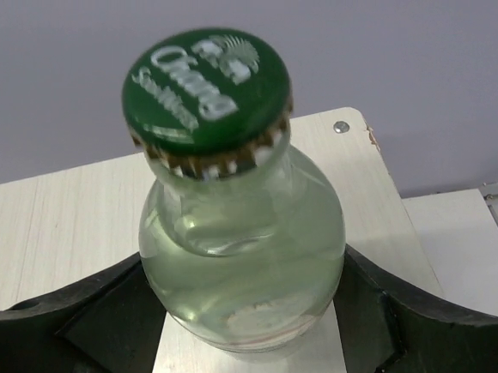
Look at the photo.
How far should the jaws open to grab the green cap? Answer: ~32 mm
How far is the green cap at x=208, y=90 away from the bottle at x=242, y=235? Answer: ~37 mm
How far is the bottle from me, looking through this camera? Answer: ~86 mm
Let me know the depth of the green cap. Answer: ~63 mm
